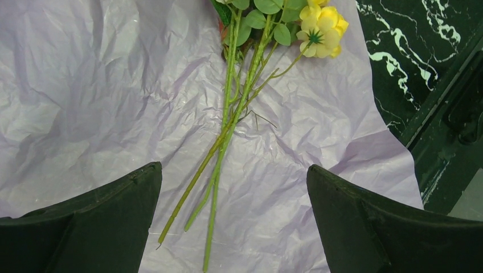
### How far does the camera sit from the paper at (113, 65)? Tell me briefly.
Close to 0.257 metres.

### How much do the fingers need to go left or right to get in line with the paper? Tell me briefly.
Probably 0.128 metres to the left.

